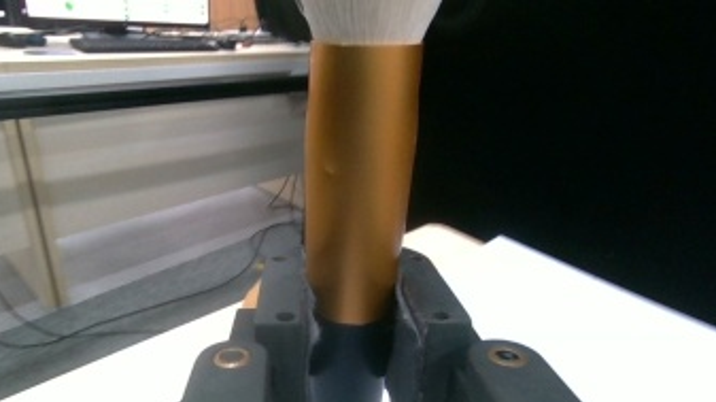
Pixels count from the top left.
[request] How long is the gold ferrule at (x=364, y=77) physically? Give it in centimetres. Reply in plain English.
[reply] The object referred to as the gold ferrule at (x=364, y=77) is roughly 5 cm long.
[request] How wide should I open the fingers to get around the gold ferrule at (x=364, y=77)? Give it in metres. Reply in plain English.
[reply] The span of the gold ferrule at (x=364, y=77) from edge to edge is 0.02 m.
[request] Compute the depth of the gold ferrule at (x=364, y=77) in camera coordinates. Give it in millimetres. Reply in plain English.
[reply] The camera sees the gold ferrule at (x=364, y=77) at a depth of 72 mm.
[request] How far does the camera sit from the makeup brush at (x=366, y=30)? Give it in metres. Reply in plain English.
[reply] From the lens, the makeup brush at (x=366, y=30) is about 0.07 m away.
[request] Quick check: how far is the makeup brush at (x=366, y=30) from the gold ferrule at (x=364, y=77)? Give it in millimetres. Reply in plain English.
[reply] The vector from the makeup brush at (x=366, y=30) to the gold ferrule at (x=364, y=77) has a length of 9 mm.
